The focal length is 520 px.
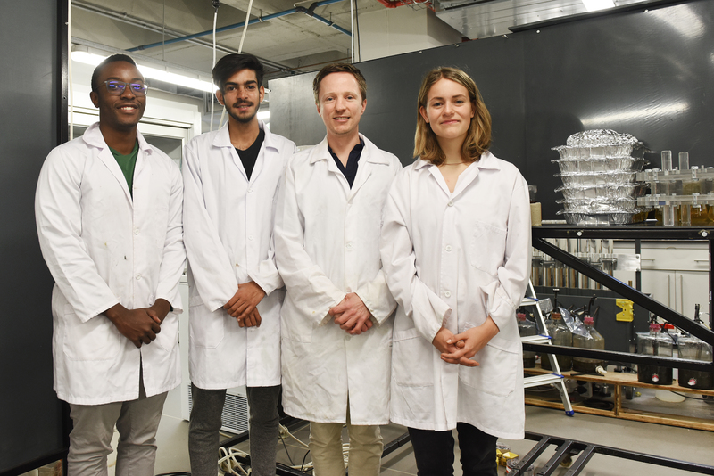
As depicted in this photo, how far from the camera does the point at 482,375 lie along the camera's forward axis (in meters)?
1.55

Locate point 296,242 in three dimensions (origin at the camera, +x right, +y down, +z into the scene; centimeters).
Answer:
(-20, 1, 176)

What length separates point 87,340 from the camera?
1.60 meters

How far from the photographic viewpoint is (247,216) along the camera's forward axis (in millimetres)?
1865

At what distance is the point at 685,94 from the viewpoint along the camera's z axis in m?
2.21

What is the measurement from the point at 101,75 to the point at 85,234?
0.53 meters

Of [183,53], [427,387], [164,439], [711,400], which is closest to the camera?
[427,387]

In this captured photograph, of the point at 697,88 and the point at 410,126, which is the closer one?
the point at 697,88

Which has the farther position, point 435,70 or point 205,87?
point 205,87

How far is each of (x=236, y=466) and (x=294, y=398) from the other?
3.61 feet

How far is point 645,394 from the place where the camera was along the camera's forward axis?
385 centimetres

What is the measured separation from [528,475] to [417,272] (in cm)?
140

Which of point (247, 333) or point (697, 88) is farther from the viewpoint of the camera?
point (697, 88)

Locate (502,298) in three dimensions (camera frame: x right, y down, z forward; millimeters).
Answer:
(420, 174, 1511)

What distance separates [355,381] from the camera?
170cm

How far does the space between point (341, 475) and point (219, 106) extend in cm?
624

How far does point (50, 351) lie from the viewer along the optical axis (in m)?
1.96

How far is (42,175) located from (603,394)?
12.3 feet

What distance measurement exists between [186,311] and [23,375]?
1495 millimetres

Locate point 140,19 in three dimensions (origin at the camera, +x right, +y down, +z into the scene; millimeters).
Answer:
(-2059, -2085, 4965)

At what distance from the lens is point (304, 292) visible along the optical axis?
5.54 ft

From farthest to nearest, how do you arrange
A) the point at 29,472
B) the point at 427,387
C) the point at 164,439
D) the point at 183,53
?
the point at 183,53, the point at 164,439, the point at 29,472, the point at 427,387

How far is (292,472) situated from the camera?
2428 mm
